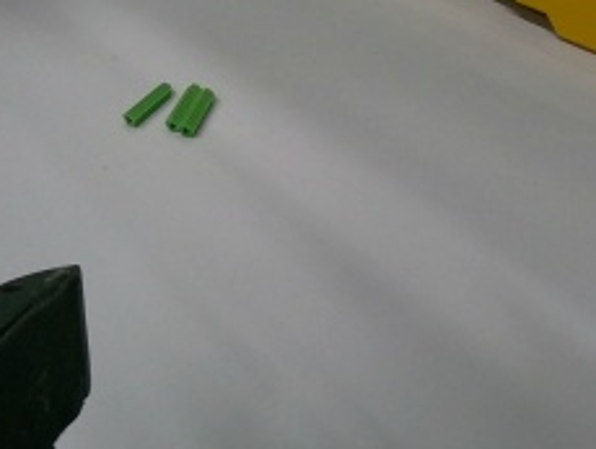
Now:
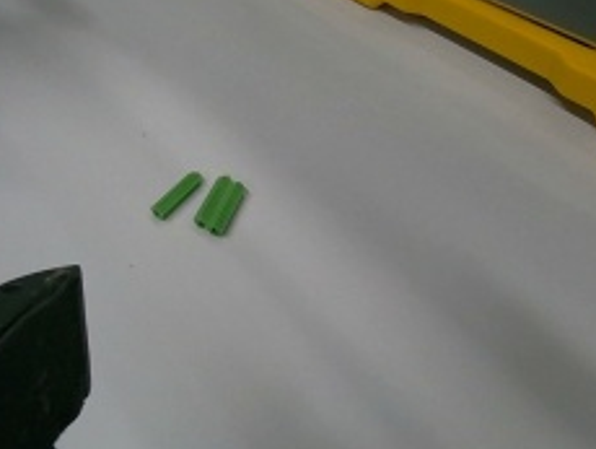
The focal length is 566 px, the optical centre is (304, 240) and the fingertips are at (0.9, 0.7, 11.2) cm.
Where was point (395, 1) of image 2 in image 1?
out of view
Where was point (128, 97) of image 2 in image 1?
[96, 28]
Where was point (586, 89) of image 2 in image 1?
out of view
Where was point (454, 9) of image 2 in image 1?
out of view
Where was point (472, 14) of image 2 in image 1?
out of view
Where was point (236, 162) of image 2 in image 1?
[203, 73]
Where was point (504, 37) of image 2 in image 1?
out of view
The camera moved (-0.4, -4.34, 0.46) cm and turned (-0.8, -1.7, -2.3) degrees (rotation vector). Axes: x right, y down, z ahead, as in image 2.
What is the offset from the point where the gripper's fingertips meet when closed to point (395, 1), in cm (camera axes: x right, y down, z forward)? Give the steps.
In image 1: out of view, so can't triangulate
Depth: about 29.1 cm
Right of the camera = (x - centre x) * depth / focal length = (395 - 304) * 29.1 / 566 = 4.7 cm
Down from the camera = (y - centre y) * depth / focal length = (1 - 240) * 29.1 / 566 = -12.3 cm
Offset = (right, down, depth) - fingertips = (4.7, -12.3, 29.1) - (0.9, 0.7, 11.2) = (3.8, -13.0, 17.9) cm
Would closing now pinch that exact spot? no
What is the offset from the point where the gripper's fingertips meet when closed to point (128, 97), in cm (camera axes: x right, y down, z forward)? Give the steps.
In image 1: (96, 28)
Lens distortion: small
With the camera's turn undone = (96, 28) rotated by (0.8, 1.7, 2.3) degrees = (123, 13)
Disparity in y = 13 - 97 = -84 px
Pixels from centre = 13 - 240 = -227 px
Depth = (focal length * move down - pixels from centre * move ahead) / disparity = (566 * (-4.34) - (-227) * 0.46) / (-84) = (-2456.44 - (-104.42)) / (-84) = -2352.02 / (-84) = 28.0 cm
Right of the camera = (x - centre x) * depth / focal length = (128 - 304) * 28.0 / 566 = -8.7 cm
Down from the camera = (y - centre y) * depth / focal length = (97 - 240) * 28.0 / 566 = -7.1 cm
Offset = (right, down, depth) - fingertips = (-8.7, -7.1, 28.0) - (0.9, 0.7, 11.2) = (-9.6, -7.8, 16.8) cm
Would closing now pinch that exact spot? no
